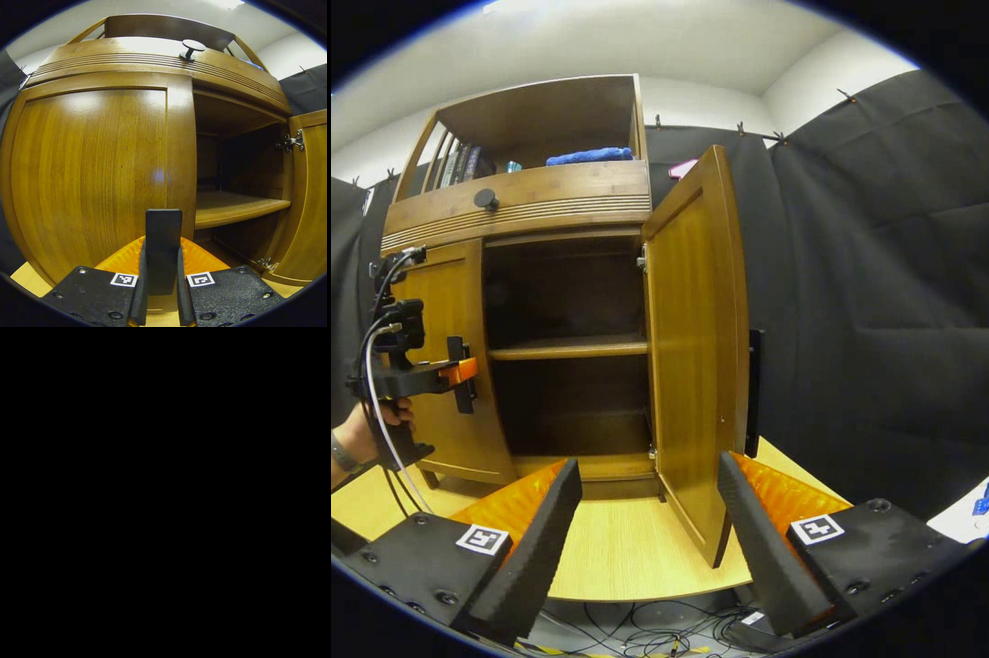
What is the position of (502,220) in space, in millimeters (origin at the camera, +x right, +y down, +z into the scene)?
(-272, -219, 426)

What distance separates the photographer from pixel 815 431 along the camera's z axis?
947 mm

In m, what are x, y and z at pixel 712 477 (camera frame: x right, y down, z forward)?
(0.053, 0.160, 0.243)

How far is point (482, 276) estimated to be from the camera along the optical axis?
431mm

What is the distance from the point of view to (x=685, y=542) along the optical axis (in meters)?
0.364

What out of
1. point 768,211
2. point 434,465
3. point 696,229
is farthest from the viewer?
point 768,211

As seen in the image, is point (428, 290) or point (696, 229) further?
point (428, 290)

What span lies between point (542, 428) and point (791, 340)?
96.8 centimetres

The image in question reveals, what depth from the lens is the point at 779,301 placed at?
108.5cm

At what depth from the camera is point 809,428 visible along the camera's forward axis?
0.979m

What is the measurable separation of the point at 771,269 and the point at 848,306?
1.159ft

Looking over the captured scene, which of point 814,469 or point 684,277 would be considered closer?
point 684,277

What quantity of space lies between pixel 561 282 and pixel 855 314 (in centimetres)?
95.4

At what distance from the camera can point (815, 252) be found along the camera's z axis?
97.7cm

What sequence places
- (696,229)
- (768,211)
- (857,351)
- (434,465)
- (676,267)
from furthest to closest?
(768,211)
(857,351)
(434,465)
(676,267)
(696,229)

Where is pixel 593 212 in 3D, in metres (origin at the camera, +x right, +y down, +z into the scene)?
(-0.109, -0.226, 0.451)

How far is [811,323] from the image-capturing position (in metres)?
1.018

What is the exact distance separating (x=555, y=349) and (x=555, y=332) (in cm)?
37.3

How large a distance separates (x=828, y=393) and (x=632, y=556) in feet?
2.943

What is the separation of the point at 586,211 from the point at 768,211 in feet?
2.988

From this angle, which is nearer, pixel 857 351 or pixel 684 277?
pixel 684 277

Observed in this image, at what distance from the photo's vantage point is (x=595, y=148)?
792 mm

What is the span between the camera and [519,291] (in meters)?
0.775
